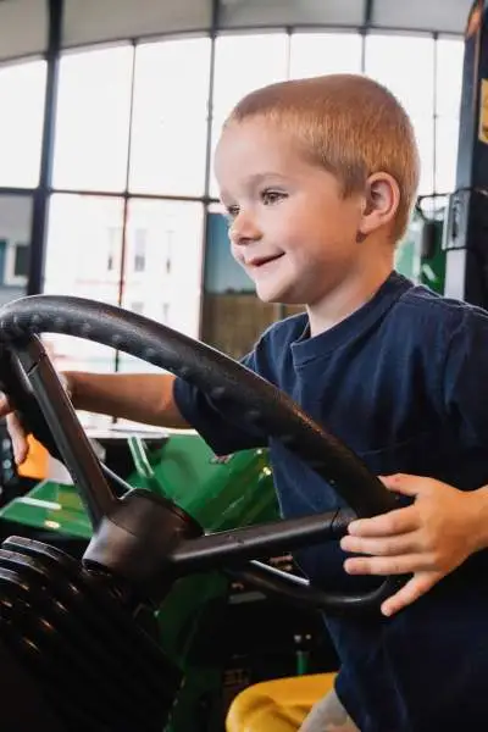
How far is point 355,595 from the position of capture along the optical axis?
858 mm

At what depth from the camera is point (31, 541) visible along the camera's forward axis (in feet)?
2.33

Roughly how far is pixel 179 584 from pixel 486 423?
31.7 inches

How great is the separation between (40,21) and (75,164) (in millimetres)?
1166

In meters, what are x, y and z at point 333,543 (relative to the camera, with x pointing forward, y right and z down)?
(0.94, 0.10, 0.19)

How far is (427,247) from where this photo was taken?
2.04 m

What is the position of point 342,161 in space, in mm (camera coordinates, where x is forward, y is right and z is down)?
(869, 98, -205)

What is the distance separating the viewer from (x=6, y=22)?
6.70 m

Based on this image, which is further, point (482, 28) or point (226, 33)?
point (226, 33)

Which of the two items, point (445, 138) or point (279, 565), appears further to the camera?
point (445, 138)

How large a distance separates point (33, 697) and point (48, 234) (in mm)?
6338

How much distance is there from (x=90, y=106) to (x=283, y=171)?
640 centimetres

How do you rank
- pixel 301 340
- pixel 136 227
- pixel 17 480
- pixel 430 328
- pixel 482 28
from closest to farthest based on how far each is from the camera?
1. pixel 430 328
2. pixel 301 340
3. pixel 482 28
4. pixel 17 480
5. pixel 136 227

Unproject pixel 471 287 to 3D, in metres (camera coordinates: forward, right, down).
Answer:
(1.53, 0.40, -0.14)

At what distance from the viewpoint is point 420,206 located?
2.31 meters

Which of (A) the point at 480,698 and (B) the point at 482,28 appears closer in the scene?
(A) the point at 480,698

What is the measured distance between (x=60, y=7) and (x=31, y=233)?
1837mm

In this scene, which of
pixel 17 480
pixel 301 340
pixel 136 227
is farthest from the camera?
pixel 136 227

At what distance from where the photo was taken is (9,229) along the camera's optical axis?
6.66 metres

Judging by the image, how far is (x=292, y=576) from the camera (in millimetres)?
973

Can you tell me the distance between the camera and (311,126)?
0.86 metres

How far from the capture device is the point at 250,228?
0.86m

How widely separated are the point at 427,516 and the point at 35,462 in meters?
1.47
